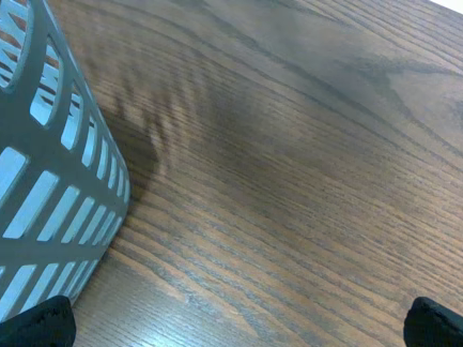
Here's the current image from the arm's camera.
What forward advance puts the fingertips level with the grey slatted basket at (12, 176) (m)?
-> 0.019 m
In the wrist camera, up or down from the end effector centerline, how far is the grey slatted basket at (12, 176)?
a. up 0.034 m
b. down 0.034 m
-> a.
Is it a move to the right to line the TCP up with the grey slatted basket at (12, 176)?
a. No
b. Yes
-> a.
